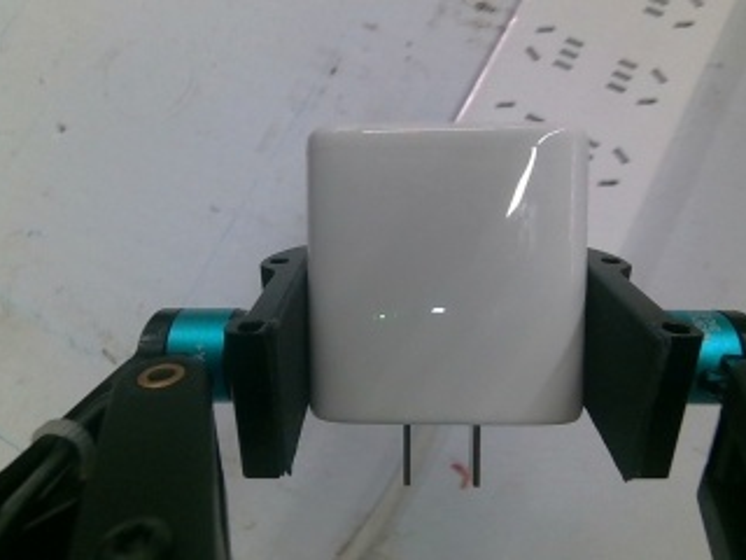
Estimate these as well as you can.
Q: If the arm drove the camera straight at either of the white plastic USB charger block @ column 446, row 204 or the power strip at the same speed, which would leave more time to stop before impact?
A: the power strip
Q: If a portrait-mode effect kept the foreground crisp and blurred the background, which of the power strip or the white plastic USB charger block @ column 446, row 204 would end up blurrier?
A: the power strip
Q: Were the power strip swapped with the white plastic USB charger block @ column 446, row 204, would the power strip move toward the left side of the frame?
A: yes
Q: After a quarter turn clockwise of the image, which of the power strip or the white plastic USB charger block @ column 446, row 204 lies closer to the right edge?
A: the power strip
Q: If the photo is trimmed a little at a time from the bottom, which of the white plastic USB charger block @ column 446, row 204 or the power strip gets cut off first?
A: the white plastic USB charger block
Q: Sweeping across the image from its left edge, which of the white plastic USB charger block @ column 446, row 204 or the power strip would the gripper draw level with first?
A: the white plastic USB charger block
